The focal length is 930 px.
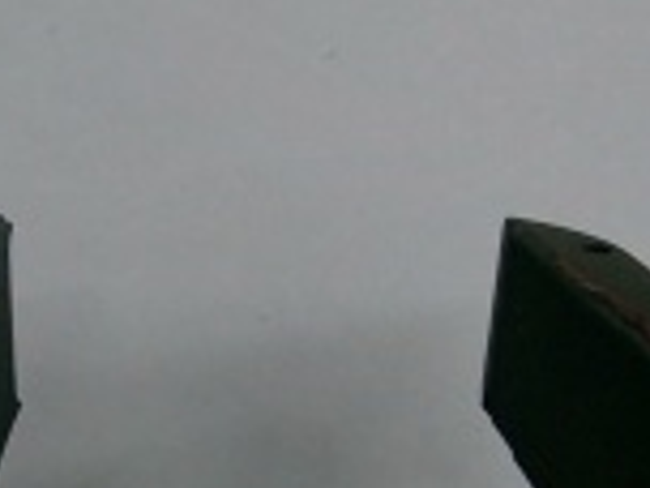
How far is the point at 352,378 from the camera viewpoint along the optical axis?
13.6cm

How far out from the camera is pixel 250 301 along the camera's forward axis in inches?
5.52

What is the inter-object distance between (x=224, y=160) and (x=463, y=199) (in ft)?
0.136

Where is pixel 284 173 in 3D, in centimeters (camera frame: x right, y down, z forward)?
(-0.7, -1.2, 15.8)

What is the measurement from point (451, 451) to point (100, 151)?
0.072m

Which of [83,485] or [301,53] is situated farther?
[301,53]

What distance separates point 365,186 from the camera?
161 mm

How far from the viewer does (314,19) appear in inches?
7.27

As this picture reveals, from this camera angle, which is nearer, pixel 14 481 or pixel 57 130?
pixel 14 481

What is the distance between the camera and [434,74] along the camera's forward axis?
0.599ft

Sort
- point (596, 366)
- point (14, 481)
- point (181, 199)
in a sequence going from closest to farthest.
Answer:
point (596, 366)
point (14, 481)
point (181, 199)

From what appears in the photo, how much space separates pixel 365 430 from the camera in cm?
13.2

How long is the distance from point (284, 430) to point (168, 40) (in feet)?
0.265

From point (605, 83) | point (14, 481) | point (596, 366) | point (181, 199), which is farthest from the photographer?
point (605, 83)

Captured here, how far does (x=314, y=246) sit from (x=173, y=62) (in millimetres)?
46

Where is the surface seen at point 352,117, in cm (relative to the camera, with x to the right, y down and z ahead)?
(0.4, -2.3, 17.0)

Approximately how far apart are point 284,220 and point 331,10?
5.7cm

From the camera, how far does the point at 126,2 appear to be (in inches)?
6.91

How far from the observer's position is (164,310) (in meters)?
0.135

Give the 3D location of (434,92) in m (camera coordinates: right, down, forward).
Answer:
(0.020, -0.029, 0.180)

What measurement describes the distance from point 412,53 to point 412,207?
4.0cm

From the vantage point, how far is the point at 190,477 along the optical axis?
0.395 ft
